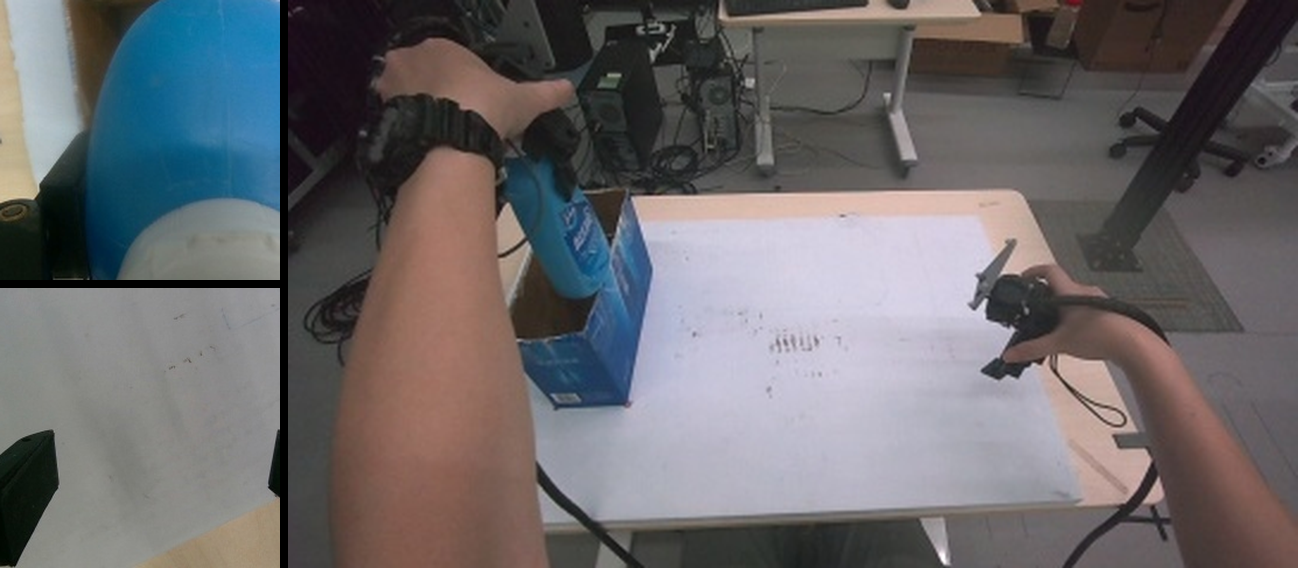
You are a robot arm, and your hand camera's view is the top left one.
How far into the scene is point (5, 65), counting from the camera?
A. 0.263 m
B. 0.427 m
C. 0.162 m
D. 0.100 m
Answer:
B.
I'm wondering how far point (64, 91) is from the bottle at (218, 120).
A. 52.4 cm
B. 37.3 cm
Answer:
B.
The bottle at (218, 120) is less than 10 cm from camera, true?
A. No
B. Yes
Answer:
B.
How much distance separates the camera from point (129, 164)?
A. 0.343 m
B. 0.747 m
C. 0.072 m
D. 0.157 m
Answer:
C.
